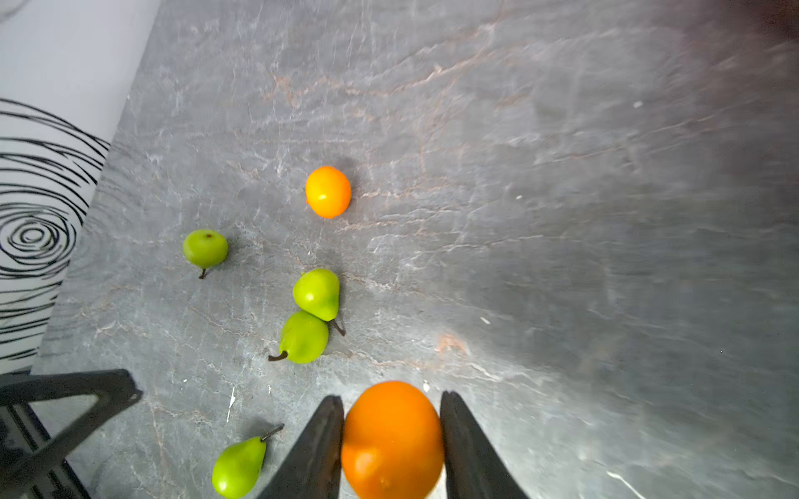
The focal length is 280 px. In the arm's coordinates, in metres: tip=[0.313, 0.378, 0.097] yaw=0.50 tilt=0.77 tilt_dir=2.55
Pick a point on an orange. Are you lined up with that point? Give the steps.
Orange: at (328, 191)
Going straight down, the gripper lands at: (387, 407)
Gap right in the image ~ -0.067 m
Gap up in the image ~ 0.103 m
Image right, in the arm's axes = (cos(yaw), sin(yaw)) = (cos(0.50), sin(0.50)) = (0.878, 0.479)
Image up, in the arm's axes = (-sin(yaw), cos(yaw)) = (-0.479, 0.878)
Move = gap right * image right + gap up * image up = -0.067 * (0.878, 0.479) + 0.103 * (-0.479, 0.878) = (-0.108, 0.058) m
Target = tip + move = (0.313, 0.378) + (-0.108, 0.058) = (0.205, 0.436) m
Length of the move = sqrt((-0.108)**2 + 0.058**2) = 0.123 m
Lined up (within 0.02 m)? 0.123 >= 0.02, so no
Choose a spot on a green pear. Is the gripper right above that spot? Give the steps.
Green pear: at (239, 461)
Going straight down, the gripper lands at: (387, 407)
Gap right in the image ~ -0.137 m
Gap up in the image ~ -0.064 m
Image right, in the arm's axes = (cos(yaw), sin(yaw)) = (cos(0.50), sin(0.50)) = (0.878, 0.479)
Image up, in the arm's axes = (-sin(yaw), cos(yaw)) = (-0.479, 0.878)
Move = gap right * image right + gap up * image up = -0.137 * (0.878, 0.479) + (-0.064) * (-0.479, 0.878) = (-0.090, -0.122) m
Target = tip + move = (0.313, 0.378) + (-0.090, -0.122) = (0.223, 0.256) m
Length of the move = sqrt((-0.090)**2 + (-0.122)**2) = 0.152 m
Lined up (within 0.02 m)? 0.152 >= 0.02, so no
